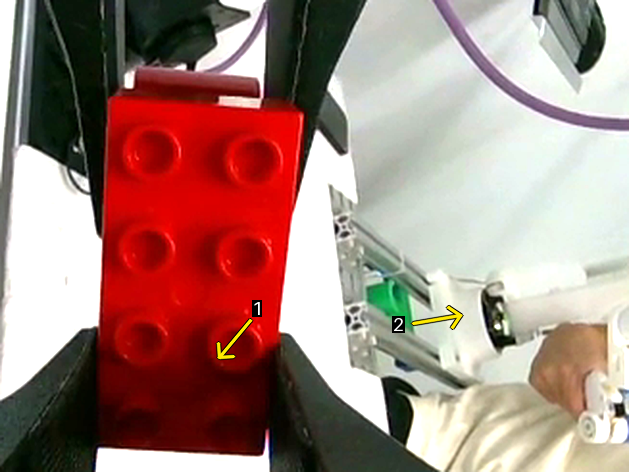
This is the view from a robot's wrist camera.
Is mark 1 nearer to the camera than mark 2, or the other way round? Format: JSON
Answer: {"answer": "mark 1"}
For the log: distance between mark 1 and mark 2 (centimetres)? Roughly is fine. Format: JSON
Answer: {"answer_cm": 103}
